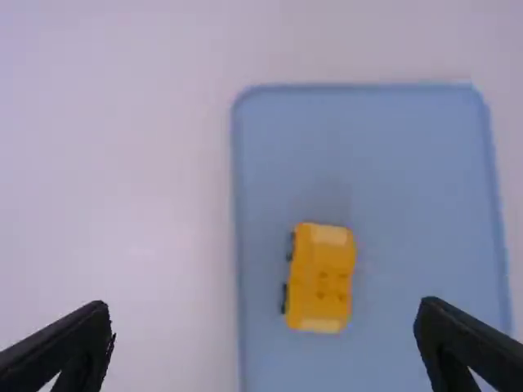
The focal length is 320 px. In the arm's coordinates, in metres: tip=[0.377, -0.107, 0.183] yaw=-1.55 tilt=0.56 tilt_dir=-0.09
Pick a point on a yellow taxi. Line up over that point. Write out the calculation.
Yellow taxi: pixel (319, 279)
Going straight down, the gripper lands at: (251, 259)
Gap right in the image ≈ 0.056 m
Gap up in the image ≈ -0.013 m
Image right, in the arm's axes = (cos(yaw), sin(yaw)) = (cos(-1.55), sin(-1.55)) = (0.021, -1.000)
Image up, in the arm's axes = (-sin(yaw), cos(yaw)) = (1.000, 0.021)
Move = gap right * image right + gap up * image up = 0.056 * (0.021, -1.000) + (-0.013) * (1.000, 0.021) = (-0.012, -0.056) m
Goal = tip + move = (0.377, -0.107) + (-0.012, -0.056) = (0.365, -0.163) m
Distance to move = sqrt((-0.012)^2 + (-0.056)^2) = 0.057 m
Already lined up (within 0.02 m)? 0.057 >= 0.02, so no
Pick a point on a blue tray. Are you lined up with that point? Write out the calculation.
Blue tray: pixel (408, 147)
Going straight down, the gripper lands at: (251, 259)
Gap right in the image ≈ 0.167 m
Gap up in the image ≈ 0.114 m
Image right, in the arm's axes = (cos(yaw), sin(yaw)) = (cos(-1.55), sin(-1.55)) = (0.021, -1.000)
Image up, in the arm's axes = (-sin(yaw), cos(yaw)) = (1.000, 0.021)
Move = gap right * image right + gap up * image up = 0.167 * (0.021, -1.000) + 0.114 * (1.000, 0.021) = (0.118, -0.165) m
Goal = tip + move = (0.377, -0.107) + (0.118, -0.165) = (0.495, -0.272) m
Distance to move = sqrt(0.118^2 + (-0.165)^2) = 0.203 m
Lined up (within 0.02 m)? 0.203 >= 0.02, so no
